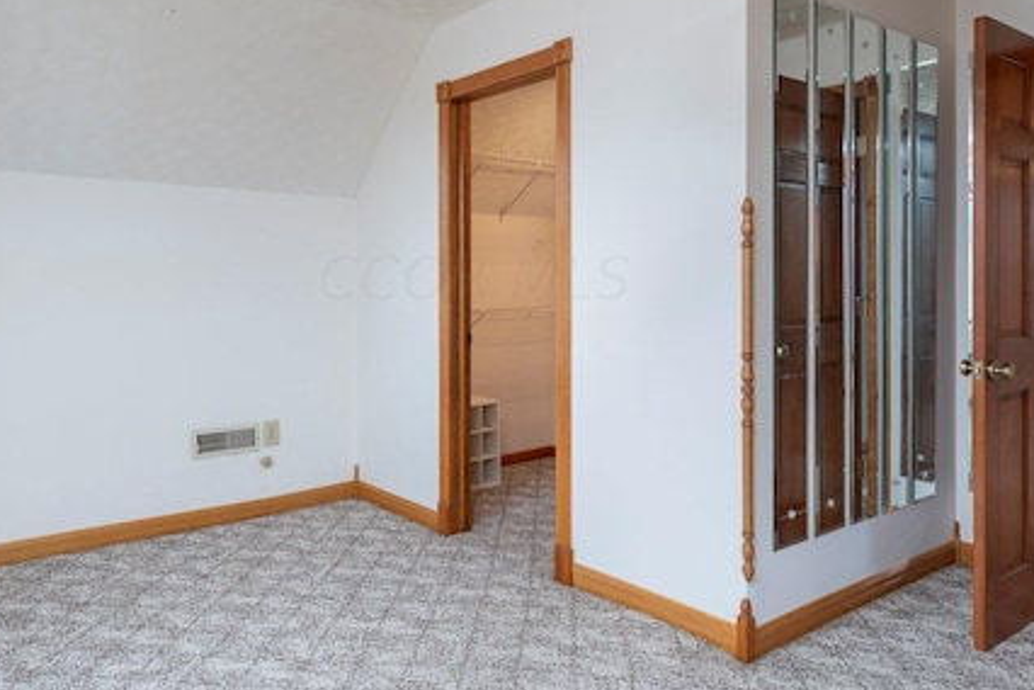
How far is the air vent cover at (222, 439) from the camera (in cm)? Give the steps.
Endpoints: (192, 445), (259, 437)
True size ≈ 32.6 cm
Apparent size = sqrt((259 - 192)^2 + (445 - 437)^2) = 67 px
Focal length ≈ 810 px
Distance from the camera = focal length * true size / apparent size = 810 * 32.6 / 67 = 394.1 cm
